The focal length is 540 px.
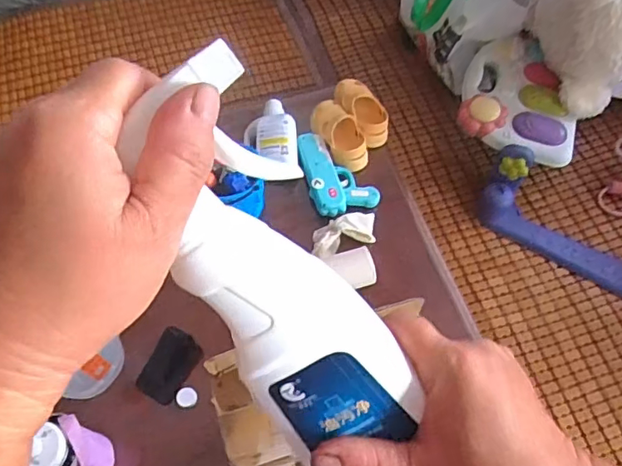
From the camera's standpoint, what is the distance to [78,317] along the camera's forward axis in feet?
0.547

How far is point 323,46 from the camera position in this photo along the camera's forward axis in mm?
1363

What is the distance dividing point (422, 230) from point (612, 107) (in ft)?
1.961

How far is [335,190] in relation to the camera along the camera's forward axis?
1005 millimetres

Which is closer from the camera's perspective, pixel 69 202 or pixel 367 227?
pixel 69 202

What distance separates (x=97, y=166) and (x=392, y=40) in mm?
1324

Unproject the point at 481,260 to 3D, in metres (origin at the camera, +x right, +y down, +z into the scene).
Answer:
(0.335, 0.053, 1.048)

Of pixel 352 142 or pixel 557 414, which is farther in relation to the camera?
pixel 352 142

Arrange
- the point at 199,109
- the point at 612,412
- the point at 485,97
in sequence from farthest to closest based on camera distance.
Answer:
1. the point at 485,97
2. the point at 612,412
3. the point at 199,109

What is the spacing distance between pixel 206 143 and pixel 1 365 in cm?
9.6

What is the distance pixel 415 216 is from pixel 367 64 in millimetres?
482

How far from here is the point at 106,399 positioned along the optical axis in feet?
2.738

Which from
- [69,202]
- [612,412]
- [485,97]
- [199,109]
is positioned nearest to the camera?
[69,202]

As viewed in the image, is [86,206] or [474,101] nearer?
[86,206]

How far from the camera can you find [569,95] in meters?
1.070

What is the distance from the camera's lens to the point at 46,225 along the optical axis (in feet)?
0.532

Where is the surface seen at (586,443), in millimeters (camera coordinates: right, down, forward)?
(458, 350, 890)

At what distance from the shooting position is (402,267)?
3.241 ft

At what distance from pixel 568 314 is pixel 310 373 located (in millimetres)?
896

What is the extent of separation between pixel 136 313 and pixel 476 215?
3.296 feet

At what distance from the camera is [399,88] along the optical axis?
4.171 ft

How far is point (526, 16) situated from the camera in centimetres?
111.6

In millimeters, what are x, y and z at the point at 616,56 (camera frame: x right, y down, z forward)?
(568, -329, 995)
